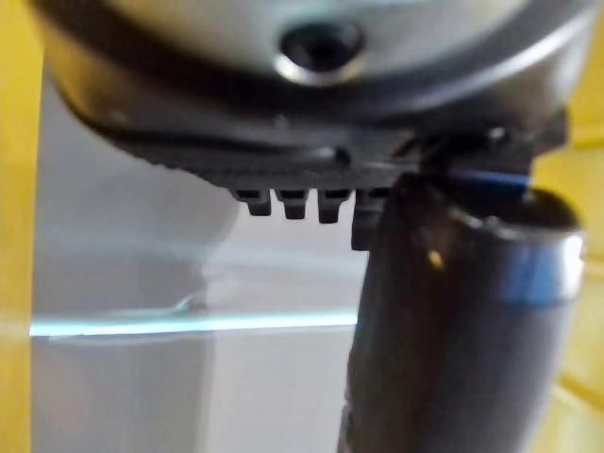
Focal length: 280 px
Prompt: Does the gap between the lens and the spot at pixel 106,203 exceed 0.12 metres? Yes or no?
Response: yes

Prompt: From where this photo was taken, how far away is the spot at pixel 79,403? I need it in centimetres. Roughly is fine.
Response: It's about 18 centimetres away.

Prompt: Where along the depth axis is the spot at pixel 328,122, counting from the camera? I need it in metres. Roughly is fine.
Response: 0.05 metres.

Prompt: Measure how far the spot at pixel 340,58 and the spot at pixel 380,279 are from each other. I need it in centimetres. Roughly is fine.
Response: Roughly 4 centimetres in a straight line.

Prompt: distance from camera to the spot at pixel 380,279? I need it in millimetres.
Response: It's roughly 61 millimetres from the lens.

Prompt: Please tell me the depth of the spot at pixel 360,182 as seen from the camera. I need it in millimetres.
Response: That's 74 millimetres.

